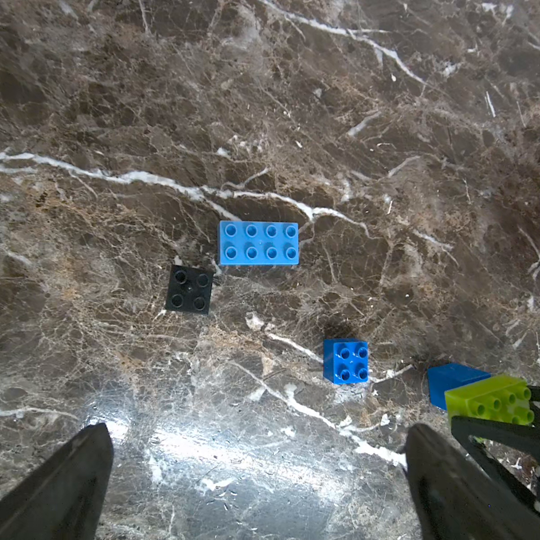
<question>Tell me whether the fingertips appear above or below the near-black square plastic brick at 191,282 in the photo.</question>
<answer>Below.</answer>
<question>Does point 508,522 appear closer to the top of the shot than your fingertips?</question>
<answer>No.</answer>
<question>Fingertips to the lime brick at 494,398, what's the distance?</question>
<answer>227 millimetres.</answer>
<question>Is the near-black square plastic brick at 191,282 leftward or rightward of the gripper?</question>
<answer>Left.</answer>
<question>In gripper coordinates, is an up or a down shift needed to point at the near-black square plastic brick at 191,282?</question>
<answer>Down.</answer>
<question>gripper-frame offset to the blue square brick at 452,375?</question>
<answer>175 millimetres to the right; 111 millimetres down; 136 millimetres forward.</answer>
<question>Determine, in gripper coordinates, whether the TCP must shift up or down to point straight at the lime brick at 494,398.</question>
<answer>Down.</answer>
